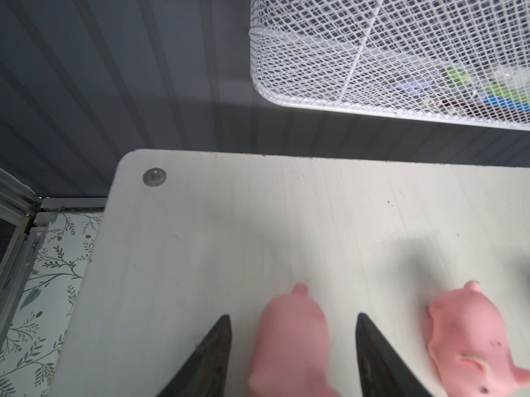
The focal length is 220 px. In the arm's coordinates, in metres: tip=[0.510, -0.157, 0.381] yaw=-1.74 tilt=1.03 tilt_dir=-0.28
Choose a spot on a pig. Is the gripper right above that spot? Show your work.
Pig: at (469, 349)
Where the gripper would land: (285, 331)
Gap right in the image ≈ 0.077 m
Gap up in the image ≈ -0.008 m
Image right, in the arm's axes = (cos(yaw), sin(yaw)) = (cos(-1.74), sin(-1.74)) = (-0.168, -0.986)
Image up, in the arm's axes = (-sin(yaw), cos(yaw)) = (0.986, -0.168)
Move = gap right × image right + gap up × image up = 0.077 × (-0.168, -0.986) + (-0.008) × (0.986, -0.168) = (-0.021, -0.075) m
Target = tip + move = (0.510, -0.157) + (-0.021, -0.075) = (0.489, -0.232) m
Length of the move = √((-0.021)² + (-0.075)²) = 0.078 m
Lined up (within 0.02 m)? 0.078 ≥ 0.02, so no
